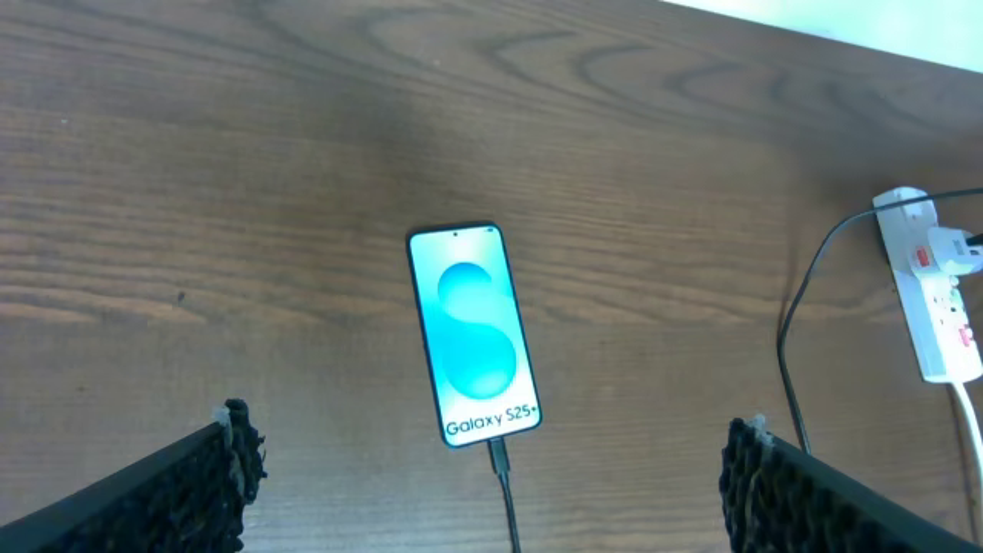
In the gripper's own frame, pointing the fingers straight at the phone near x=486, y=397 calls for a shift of 7 mm to the left and 162 mm down.
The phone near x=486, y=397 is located 268 mm from the end effector's fingertips.
